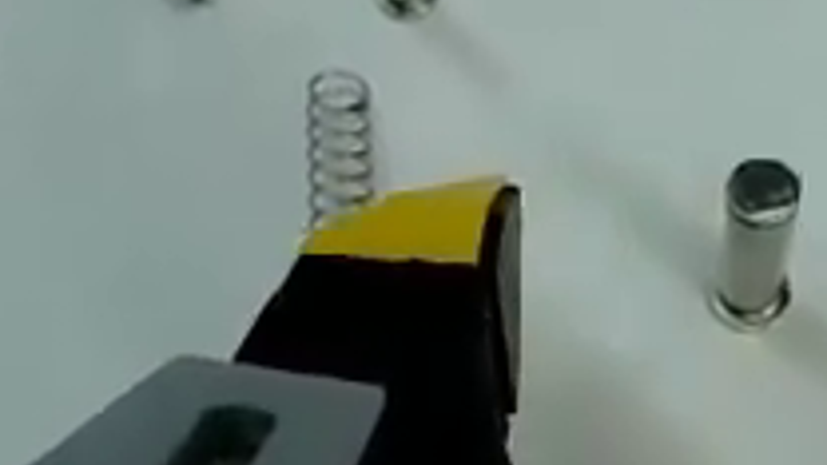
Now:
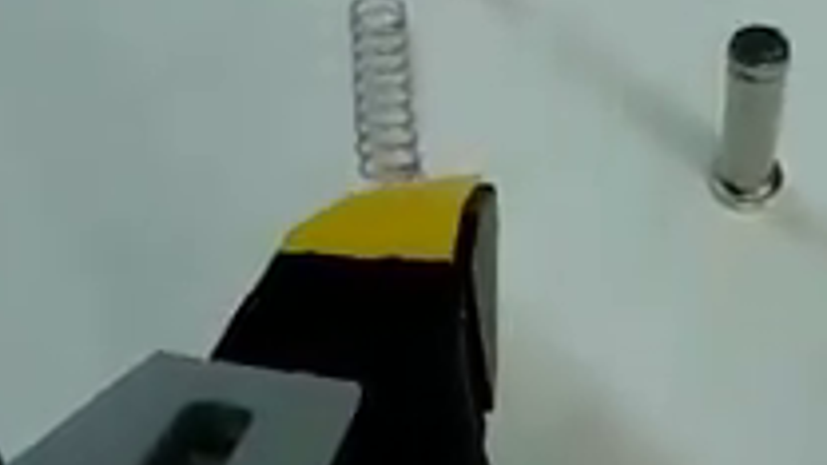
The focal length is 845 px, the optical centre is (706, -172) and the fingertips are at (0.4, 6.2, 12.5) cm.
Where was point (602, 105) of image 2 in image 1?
[586, 202]
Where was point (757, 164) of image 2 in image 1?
[761, 289]
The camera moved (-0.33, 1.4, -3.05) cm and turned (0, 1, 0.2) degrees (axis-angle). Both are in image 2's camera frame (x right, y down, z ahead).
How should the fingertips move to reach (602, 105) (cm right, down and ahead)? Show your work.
Same point in image 1: (586, 202)
Lens distortion: too large to triangulate
Depth ≈ 20.2 cm
Right of the camera ≈ -2.6 cm
Down from the camera ≈ 6.9 cm
From the fingertips = (right, down, depth) − fingertips = (-2.6, 6.9, 20.2) − (0.4, 6.2, 12.5) = (-3.0, 0.7, 7.7) cm
Would closing now pinch that exact spot? no
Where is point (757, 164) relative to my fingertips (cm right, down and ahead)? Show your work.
Same point in image 1: (761, 289)
Lens distortion: too large to triangulate
Depth ≈ 17.4 cm
Right of the camera ≈ 1.1 cm
Down from the camera ≈ 7.4 cm
From the fingertips = (right, down, depth) − fingertips = (1.1, 7.4, 17.4) − (0.4, 6.2, 12.5) = (0.7, 1.2, 4.9) cm
Would closing now pinch that exact spot? no
